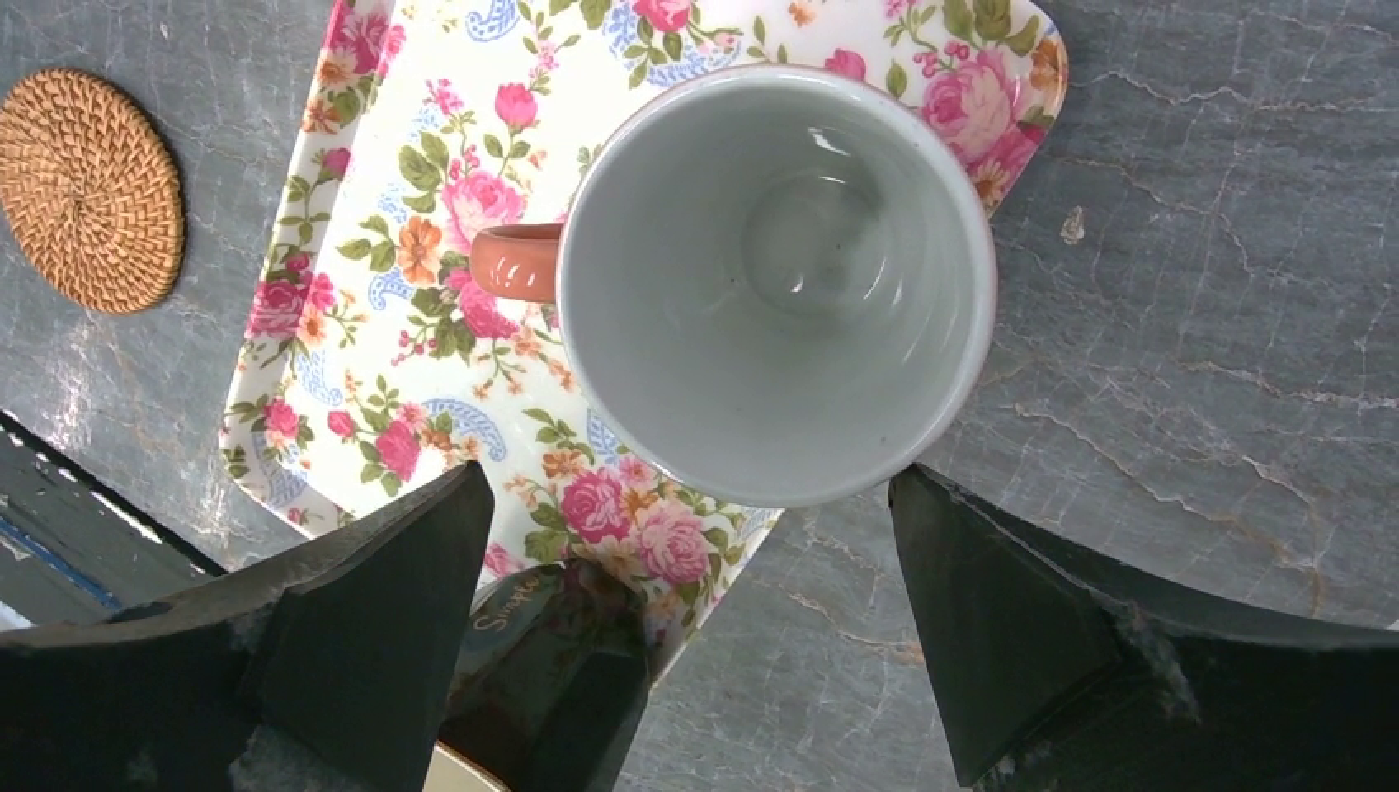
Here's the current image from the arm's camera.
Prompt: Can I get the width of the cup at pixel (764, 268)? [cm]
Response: 8.1 cm

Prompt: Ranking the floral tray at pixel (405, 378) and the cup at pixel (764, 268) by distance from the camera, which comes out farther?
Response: The floral tray

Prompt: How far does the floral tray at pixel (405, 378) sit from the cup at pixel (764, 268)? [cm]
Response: 15.4 cm

